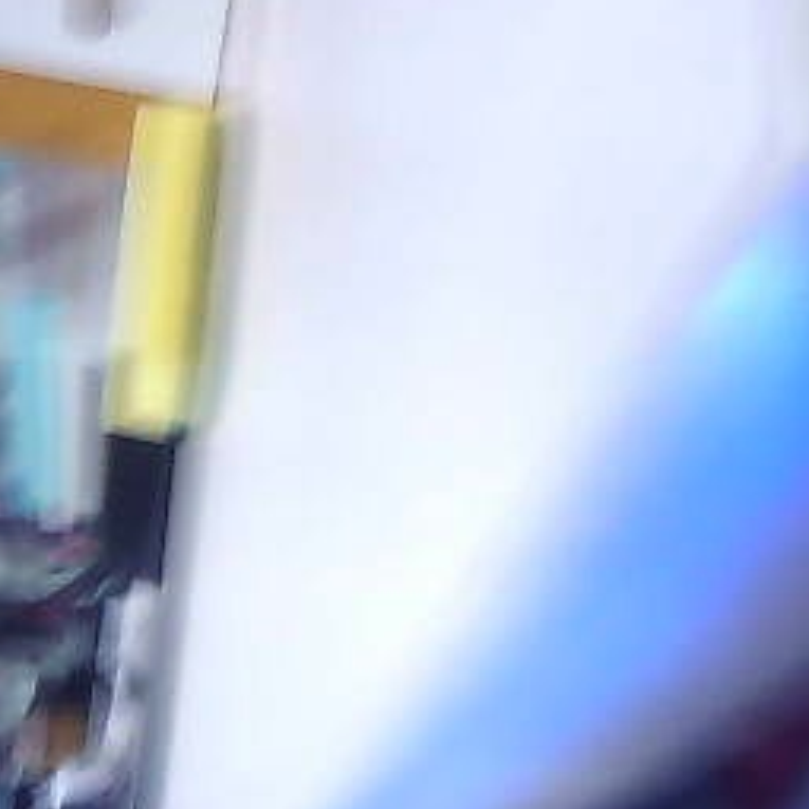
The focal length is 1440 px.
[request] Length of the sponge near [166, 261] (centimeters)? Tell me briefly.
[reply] About 11.8 cm, I think.
